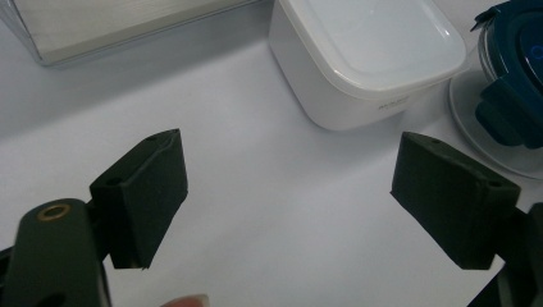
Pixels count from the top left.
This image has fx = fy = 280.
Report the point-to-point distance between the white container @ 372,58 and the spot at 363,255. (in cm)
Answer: about 12.7 centimetres
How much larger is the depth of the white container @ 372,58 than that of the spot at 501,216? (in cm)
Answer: about 9.9 centimetres
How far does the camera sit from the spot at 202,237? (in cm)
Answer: about 17.0 centimetres
